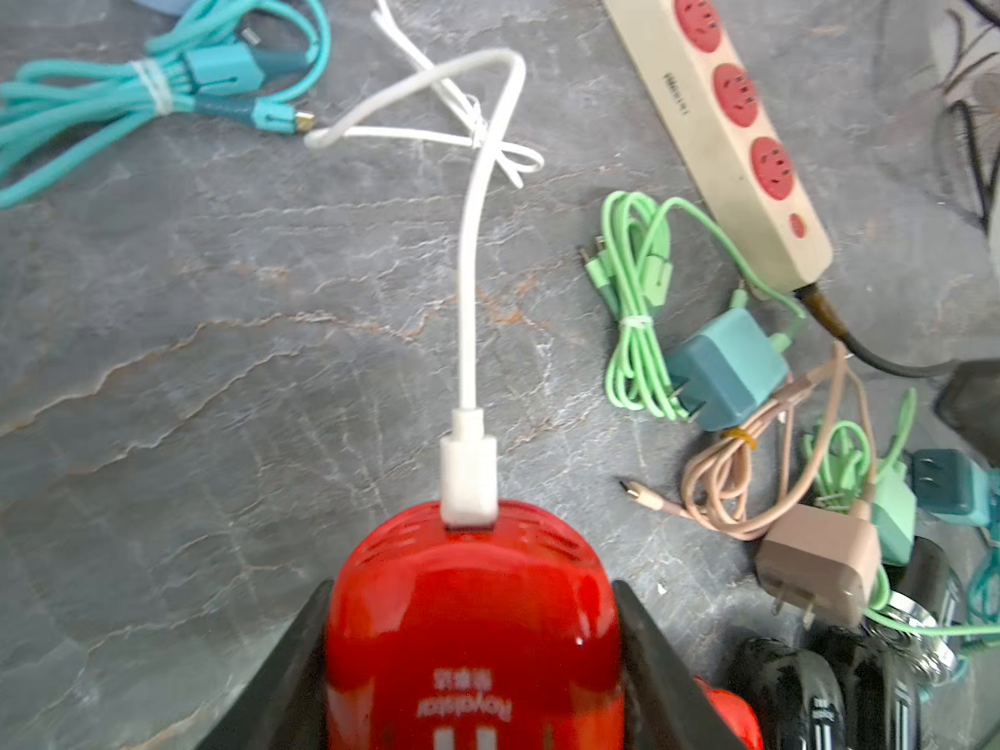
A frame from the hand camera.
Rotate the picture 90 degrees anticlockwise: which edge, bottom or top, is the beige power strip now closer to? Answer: Top
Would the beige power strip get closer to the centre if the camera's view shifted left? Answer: No
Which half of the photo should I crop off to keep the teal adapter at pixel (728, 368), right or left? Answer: Left
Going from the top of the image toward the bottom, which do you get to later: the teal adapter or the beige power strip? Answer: The teal adapter
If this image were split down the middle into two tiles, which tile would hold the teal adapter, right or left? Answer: Right
